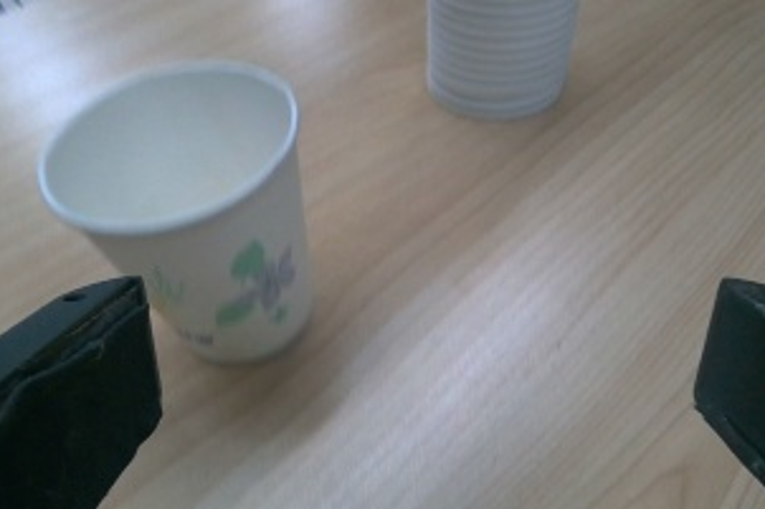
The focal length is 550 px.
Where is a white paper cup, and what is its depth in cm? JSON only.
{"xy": [165, 168], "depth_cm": 18.7}
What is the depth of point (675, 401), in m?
0.181
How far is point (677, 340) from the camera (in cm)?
19.5
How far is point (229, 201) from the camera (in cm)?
13.7
